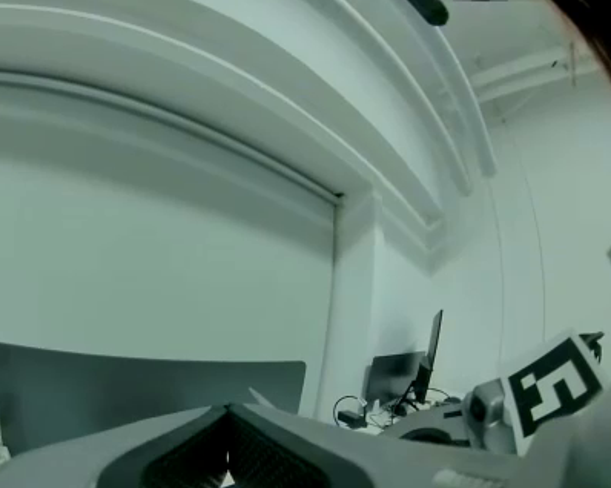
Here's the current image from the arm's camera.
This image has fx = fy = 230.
What distance is there between point 401,307 and point 364,237 in centimetres? Roughly is fine. Number only.
Answer: 55
between point 401,307 and point 69,269 which is further from camera
Answer: point 401,307
does point 369,95 exceed 310 cm in distance from the camera
Reply YES or NO.
Answer: NO
How far is point 206,112 from me, looking through this camera in centimetres? Roughly is fine. Number only.
Answer: 78
